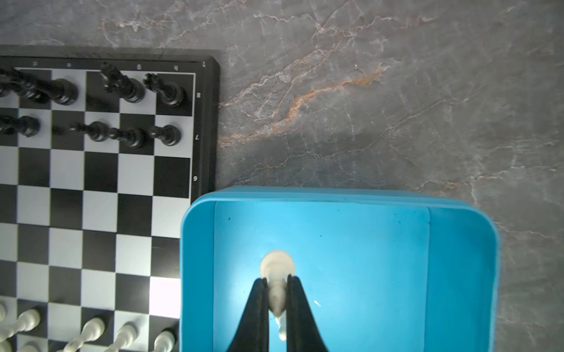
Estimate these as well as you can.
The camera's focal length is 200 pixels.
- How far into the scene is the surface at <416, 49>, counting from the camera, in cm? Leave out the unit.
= 16.2
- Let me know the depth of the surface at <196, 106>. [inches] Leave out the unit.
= 6.3
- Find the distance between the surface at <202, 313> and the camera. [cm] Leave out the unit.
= 15.5
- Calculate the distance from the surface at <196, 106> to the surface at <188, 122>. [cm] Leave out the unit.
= 1.4
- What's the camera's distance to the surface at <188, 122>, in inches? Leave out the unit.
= 6.4
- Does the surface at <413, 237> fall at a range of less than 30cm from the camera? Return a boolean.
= True
